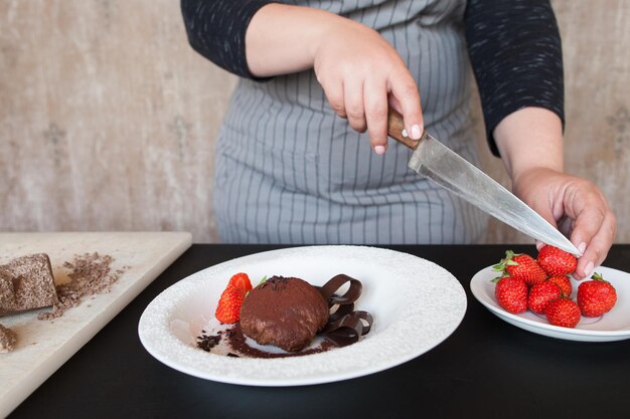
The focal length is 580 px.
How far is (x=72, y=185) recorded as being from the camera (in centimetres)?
192

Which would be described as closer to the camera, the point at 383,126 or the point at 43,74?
the point at 383,126

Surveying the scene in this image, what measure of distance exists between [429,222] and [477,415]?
0.65 m

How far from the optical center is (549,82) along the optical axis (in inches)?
39.2

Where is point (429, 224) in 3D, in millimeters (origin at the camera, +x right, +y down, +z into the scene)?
(223, 29, 1131)

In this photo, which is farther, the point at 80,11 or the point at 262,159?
the point at 80,11

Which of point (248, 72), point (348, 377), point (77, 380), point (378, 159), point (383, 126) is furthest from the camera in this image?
point (378, 159)

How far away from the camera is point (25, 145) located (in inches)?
74.5

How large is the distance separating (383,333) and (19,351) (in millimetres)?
397

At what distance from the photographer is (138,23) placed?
1758 millimetres

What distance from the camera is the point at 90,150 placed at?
6.17 ft

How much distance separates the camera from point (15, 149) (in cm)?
190

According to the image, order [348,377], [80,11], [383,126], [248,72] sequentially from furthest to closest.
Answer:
[80,11] > [248,72] > [383,126] > [348,377]

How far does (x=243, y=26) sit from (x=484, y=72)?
468 millimetres

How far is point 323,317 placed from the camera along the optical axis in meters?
0.66

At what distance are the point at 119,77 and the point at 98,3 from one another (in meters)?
0.22

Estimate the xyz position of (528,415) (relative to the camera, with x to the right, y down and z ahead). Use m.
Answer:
(0.19, 0.18, 0.50)

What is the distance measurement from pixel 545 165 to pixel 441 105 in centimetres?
29

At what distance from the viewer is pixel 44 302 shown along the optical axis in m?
0.74

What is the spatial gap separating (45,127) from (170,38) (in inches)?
20.2

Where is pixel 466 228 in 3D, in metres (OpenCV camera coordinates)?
(0.31, 0.04, 1.18)

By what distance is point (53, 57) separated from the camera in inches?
71.1
